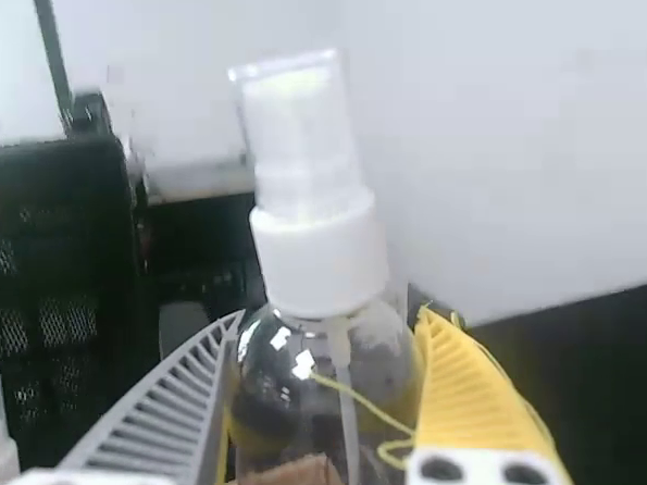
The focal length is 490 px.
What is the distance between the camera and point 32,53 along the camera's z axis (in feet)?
4.924

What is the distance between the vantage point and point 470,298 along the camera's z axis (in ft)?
3.903

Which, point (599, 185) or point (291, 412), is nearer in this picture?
point (291, 412)

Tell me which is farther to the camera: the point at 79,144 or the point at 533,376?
the point at 533,376

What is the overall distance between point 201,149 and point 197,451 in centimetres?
165.7

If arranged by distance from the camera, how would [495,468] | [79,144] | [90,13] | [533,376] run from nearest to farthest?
1. [495,468]
2. [79,144]
3. [533,376]
4. [90,13]

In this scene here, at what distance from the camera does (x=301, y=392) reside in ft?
0.321

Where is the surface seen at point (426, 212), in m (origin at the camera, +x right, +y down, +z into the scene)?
(0.272, -0.079, 1.301)

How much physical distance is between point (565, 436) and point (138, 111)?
1579 mm

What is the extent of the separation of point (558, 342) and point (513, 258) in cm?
56.3

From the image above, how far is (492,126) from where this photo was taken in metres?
0.997

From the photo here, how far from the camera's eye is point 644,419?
0.363 metres

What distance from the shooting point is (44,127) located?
154.9 cm

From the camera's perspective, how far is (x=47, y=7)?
148.3 centimetres

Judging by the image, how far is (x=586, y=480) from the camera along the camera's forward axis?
0.312 meters

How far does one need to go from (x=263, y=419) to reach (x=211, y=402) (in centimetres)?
1.2

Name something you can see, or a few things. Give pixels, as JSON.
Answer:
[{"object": "capped bottle", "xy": [301, 371]}]

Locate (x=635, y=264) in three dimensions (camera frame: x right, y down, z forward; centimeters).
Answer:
(47.1, 3.3, 75.3)
